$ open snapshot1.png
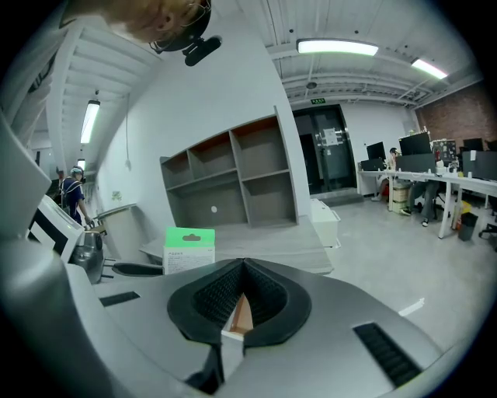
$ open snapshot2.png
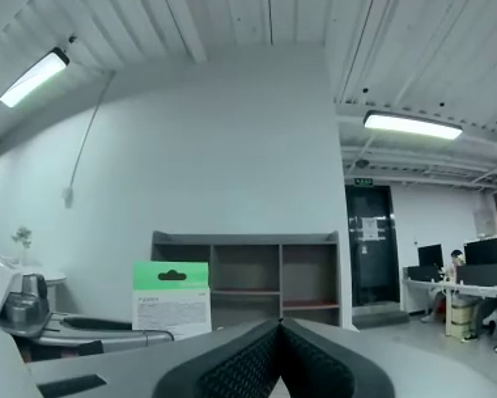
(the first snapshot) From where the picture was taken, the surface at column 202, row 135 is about 0.7 meters away.
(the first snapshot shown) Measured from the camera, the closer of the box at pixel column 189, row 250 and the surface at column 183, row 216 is the box at pixel column 189, row 250.
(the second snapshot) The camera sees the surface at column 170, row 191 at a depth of 1.1 meters.
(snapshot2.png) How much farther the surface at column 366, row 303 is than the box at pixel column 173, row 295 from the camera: 2.6 meters.
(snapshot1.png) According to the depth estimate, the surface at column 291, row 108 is 2.4 meters from the camera.
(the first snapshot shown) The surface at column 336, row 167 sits 2.5 meters from the camera.
